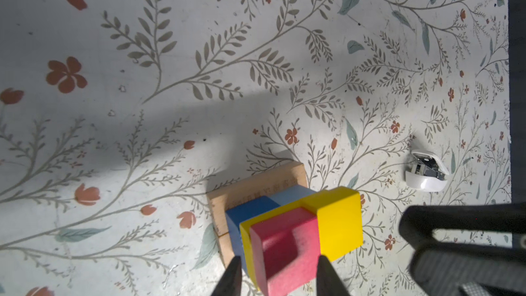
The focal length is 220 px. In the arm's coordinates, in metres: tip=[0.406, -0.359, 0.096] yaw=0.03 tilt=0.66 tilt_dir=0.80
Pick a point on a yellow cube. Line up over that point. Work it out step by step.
Yellow cube: pixel (338, 221)
Where the gripper would land: (273, 267)
Offset right in the image ≈ 0.038 m
Offset up in the image ≈ 0.013 m
Image right, in the arm's axes = (cos(yaw), sin(yaw)) = (cos(0.03), sin(0.03)) = (1.000, 0.030)
Image up, in the arm's axes = (-sin(yaw), cos(yaw)) = (-0.030, 1.000)
Move = offset right × image right + offset up × image up = 0.038 × (1.000, 0.030) + 0.013 × (-0.030, 1.000) = (0.038, 0.014) m
Target = tip + move = (0.406, -0.359) + (0.038, 0.014) = (0.444, -0.345) m
Distance to move = √(0.038² + 0.014²) = 0.040 m
Lined up already (within 0.02 m)? 0.040 ≥ 0.02, so no
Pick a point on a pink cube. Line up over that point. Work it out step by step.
Pink cube: pixel (287, 248)
Where the gripper would land: (273, 267)
Offset right in the image ≈ 0.007 m
Offset up in the image ≈ 0.007 m
Image right, in the arm's axes = (cos(yaw), sin(yaw)) = (cos(0.03), sin(0.03)) = (1.000, 0.030)
Image up, in the arm's axes = (-sin(yaw), cos(yaw)) = (-0.030, 1.000)
Move = offset right × image right + offset up × image up = 0.007 × (1.000, 0.030) + 0.007 × (-0.030, 1.000) = (0.007, 0.007) m
Target = tip + move = (0.406, -0.359) + (0.007, 0.007) = (0.413, -0.352) m
Distance to move = √(0.007² + 0.007²) = 0.010 m
Lined up already (within 0.02 m)? 0.010 < 0.02, so yes
